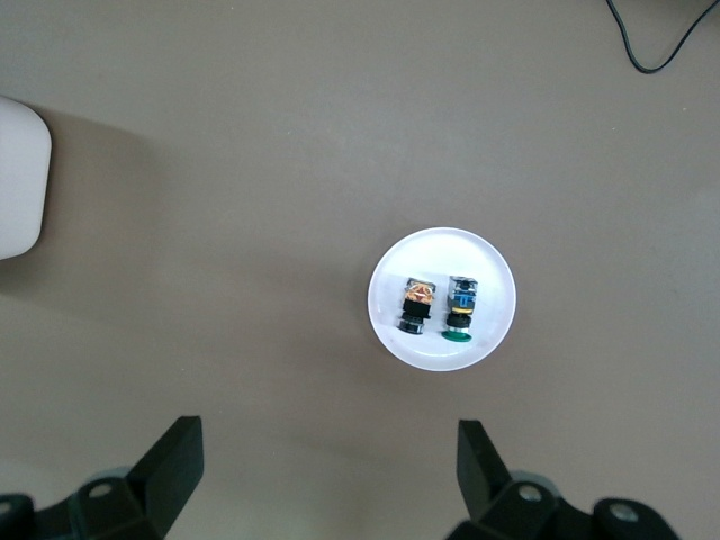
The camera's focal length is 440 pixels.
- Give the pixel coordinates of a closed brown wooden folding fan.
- not in this picture
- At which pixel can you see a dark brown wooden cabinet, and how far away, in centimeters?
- not found
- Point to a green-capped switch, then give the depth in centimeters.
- x=459, y=307, 53.3 cm
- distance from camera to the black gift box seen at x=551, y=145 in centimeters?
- no black gift box visible
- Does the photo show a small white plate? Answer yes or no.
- yes
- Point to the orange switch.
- x=416, y=305
